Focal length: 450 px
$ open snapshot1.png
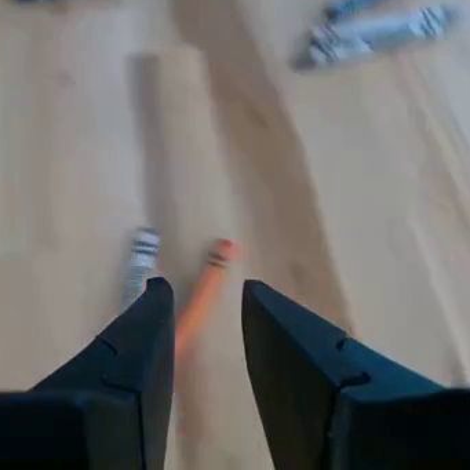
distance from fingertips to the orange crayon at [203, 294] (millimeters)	106
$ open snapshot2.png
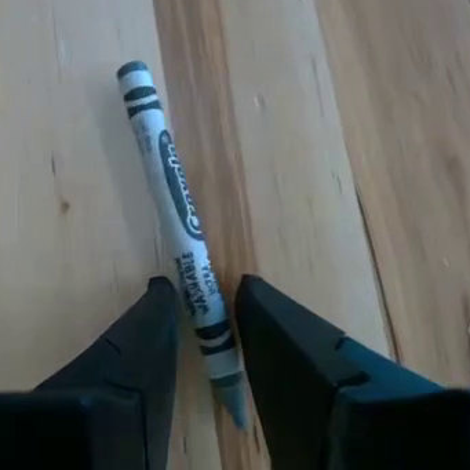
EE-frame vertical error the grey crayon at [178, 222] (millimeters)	up: 18
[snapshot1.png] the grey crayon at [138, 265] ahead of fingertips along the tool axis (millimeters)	105
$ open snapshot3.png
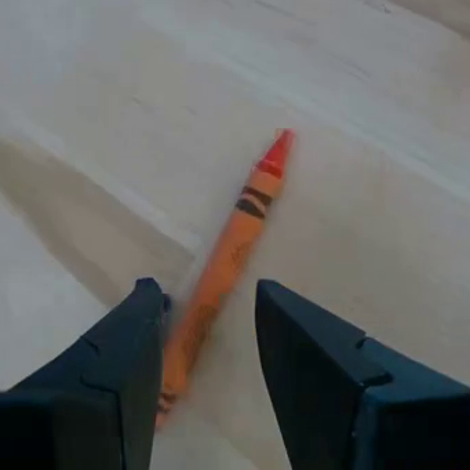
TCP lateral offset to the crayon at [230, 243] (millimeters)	right: 6
